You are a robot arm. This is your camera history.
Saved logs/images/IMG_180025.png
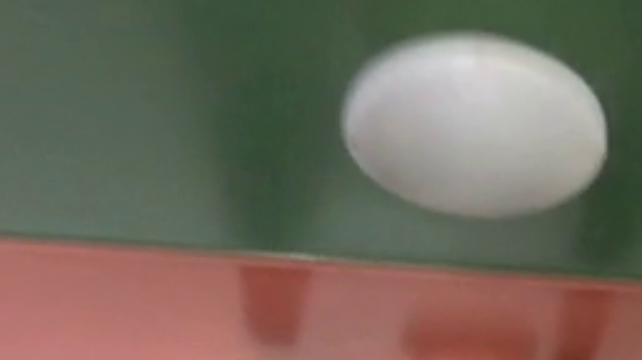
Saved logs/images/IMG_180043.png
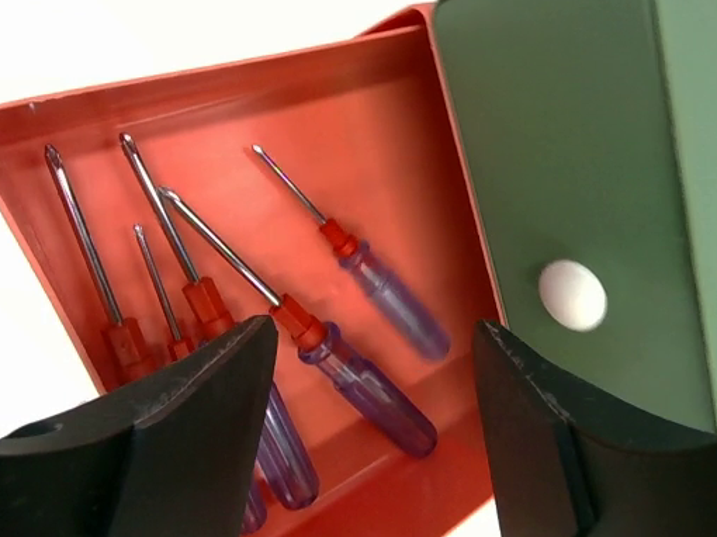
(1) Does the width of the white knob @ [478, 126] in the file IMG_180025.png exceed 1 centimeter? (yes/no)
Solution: yes
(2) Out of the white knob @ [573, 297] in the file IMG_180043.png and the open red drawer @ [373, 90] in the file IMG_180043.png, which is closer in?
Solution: the white knob
